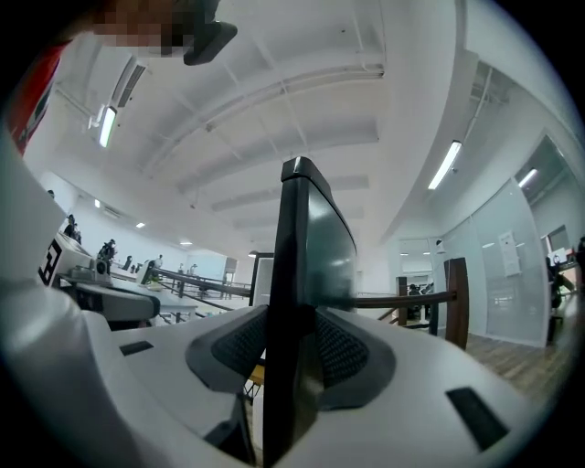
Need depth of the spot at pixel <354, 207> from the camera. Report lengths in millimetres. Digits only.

4429

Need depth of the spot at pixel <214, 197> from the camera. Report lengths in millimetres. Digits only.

4532

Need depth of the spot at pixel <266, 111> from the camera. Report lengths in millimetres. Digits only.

1873

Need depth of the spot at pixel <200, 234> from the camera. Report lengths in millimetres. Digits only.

5162

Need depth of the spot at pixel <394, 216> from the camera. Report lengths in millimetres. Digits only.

1908

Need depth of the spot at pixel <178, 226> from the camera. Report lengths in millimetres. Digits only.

4659

